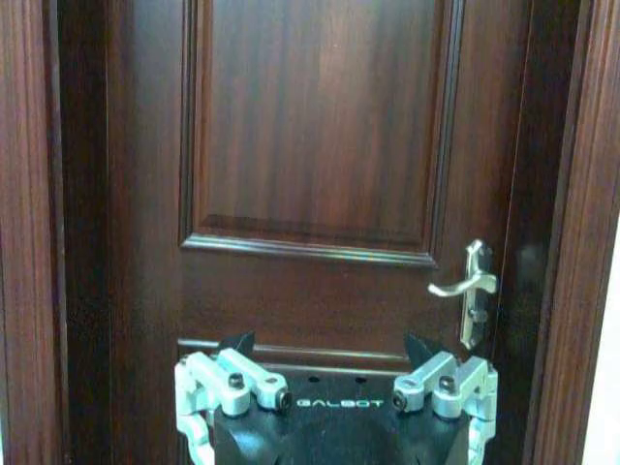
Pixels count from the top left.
Input: How long would a straight line from pixel <62, 278> to the door at <320, 145> be? Measure in m. Format: JSON
Output: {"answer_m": 0.393}
Input: I want to know how far pixel <62, 278> is from the camera. Measure in m. Format: JSON
Output: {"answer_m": 0.418}
Input: Of pixel <429, 310> and pixel <584, 308>, which one is farther from the camera? Format: JSON
Output: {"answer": "pixel <429, 310>"}
Input: How far is pixel <259, 86> from me, looking through this camera? Measure in m. Format: JSON
Output: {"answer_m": 0.498}
Input: Can you tell if the door at <320, 145> is more than 0.88 m away from the camera? Format: JSON
Output: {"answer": false}
Input: Estimate depth: pixel <466, 205>. Measure in m. Format: JSON
Output: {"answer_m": 0.526}
